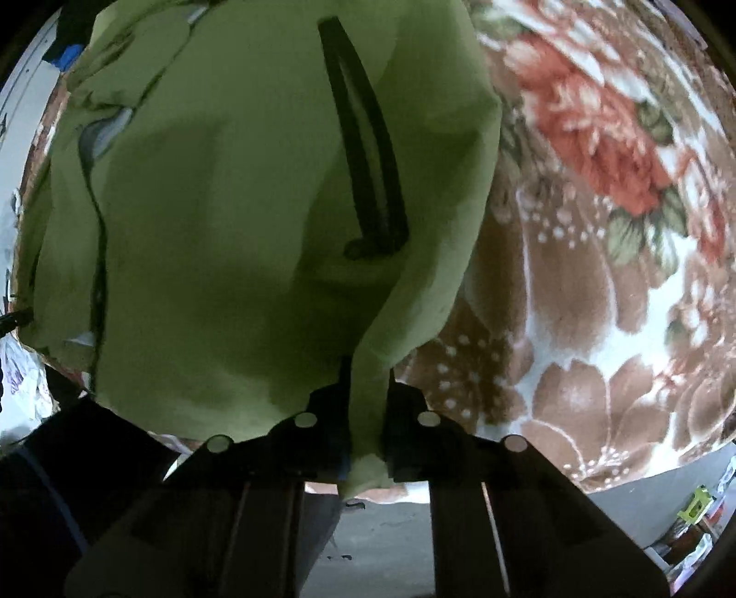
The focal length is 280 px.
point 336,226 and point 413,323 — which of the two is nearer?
point 413,323

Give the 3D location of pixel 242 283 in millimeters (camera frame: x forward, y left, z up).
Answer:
(154, 72, 9)

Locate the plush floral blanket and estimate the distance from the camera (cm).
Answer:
[598,275], 12.6 cm

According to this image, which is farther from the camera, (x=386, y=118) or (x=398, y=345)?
(x=386, y=118)

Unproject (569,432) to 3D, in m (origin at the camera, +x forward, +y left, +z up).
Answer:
(0.139, -0.137, -0.090)

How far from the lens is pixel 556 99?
0.110 metres

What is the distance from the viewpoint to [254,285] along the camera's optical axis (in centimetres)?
15.3

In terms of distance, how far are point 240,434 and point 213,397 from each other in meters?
0.030

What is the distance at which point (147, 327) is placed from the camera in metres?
0.163

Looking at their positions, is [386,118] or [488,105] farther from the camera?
[386,118]

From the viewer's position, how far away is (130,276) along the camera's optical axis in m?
0.161

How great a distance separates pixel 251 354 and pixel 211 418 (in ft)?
0.205

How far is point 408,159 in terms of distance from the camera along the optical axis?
13.4cm

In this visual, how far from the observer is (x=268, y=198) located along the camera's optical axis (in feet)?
0.486

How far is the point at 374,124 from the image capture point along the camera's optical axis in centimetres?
13.4

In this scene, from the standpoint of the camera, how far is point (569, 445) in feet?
0.456

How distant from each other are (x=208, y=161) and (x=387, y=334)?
0.527 ft

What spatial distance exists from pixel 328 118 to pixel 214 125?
86 millimetres
